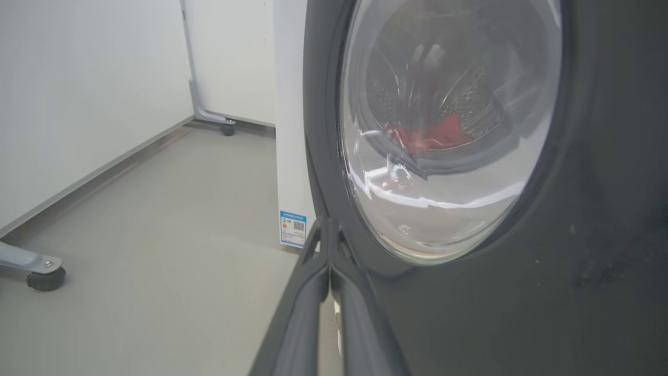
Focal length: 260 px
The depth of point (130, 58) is 744 millimeters.
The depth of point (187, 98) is 1041 millimeters.
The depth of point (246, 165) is 935 millimeters.
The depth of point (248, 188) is 828 millimeters.
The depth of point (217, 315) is 498 millimeters.
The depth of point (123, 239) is 616 millimeters.
